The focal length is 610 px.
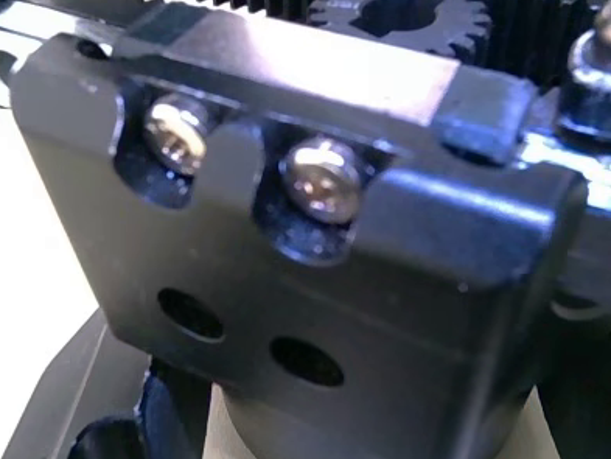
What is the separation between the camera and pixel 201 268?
0.169ft

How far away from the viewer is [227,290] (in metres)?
0.052

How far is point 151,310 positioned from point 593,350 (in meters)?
0.050

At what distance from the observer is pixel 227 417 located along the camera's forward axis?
88 mm

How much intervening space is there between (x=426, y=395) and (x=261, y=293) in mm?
16

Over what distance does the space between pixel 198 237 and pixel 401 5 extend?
3.1 cm

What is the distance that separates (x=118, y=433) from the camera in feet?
0.203

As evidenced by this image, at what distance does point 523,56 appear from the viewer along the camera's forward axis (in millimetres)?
62

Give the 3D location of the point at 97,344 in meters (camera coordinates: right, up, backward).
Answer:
(-0.023, -0.013, -0.068)

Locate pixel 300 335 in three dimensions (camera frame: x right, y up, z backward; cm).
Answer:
(0.0, -0.9, -5.2)

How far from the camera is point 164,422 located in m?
0.067

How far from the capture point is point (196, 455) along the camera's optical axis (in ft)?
0.253

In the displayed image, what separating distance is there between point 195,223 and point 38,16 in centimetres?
2.6

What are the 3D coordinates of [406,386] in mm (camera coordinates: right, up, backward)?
(8, -13, -51)

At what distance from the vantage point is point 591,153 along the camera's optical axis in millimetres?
46

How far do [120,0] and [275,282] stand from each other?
0.030 metres

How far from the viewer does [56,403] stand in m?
0.062
